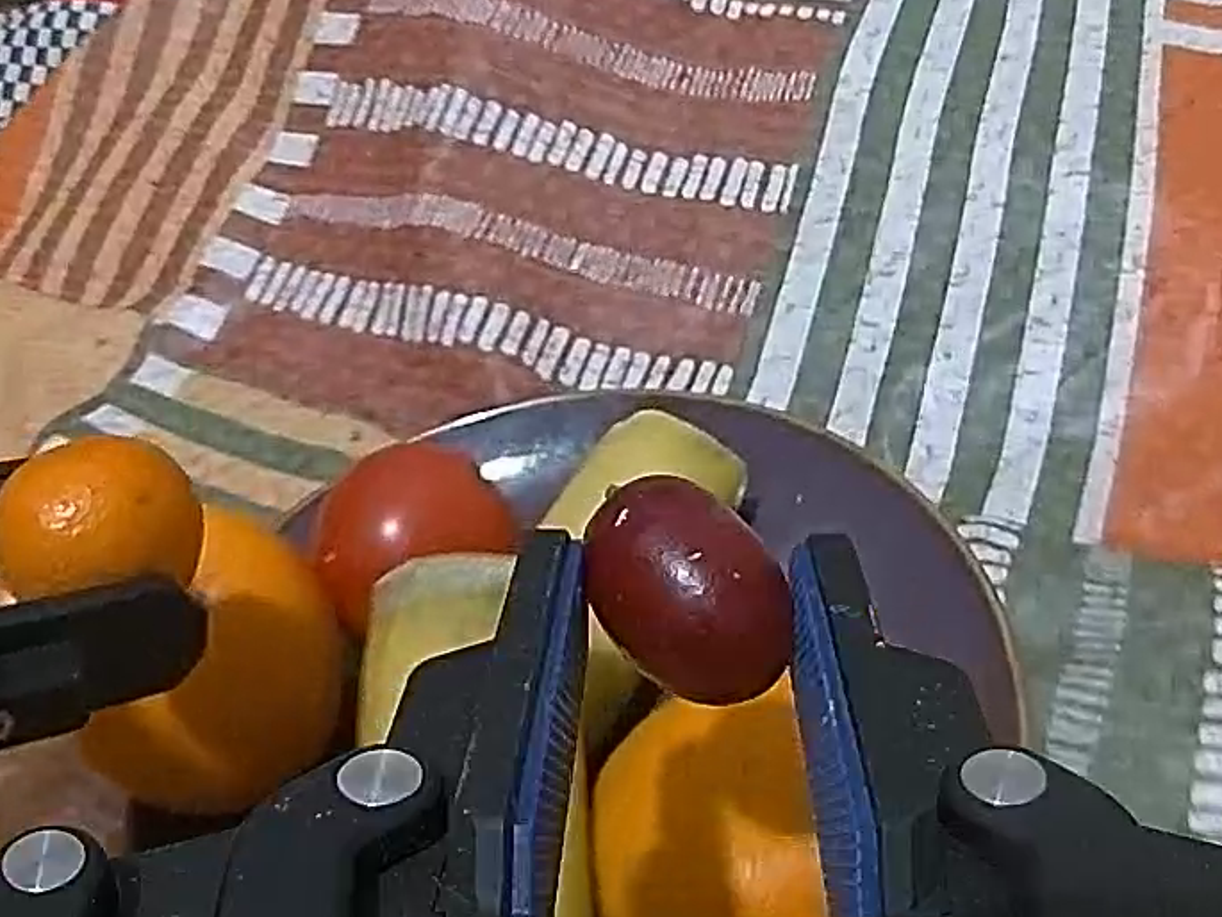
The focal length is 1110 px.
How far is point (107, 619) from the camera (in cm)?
13.2
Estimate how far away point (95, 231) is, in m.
0.382
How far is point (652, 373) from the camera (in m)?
0.312
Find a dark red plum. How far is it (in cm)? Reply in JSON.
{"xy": [685, 589], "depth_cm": 11.0}
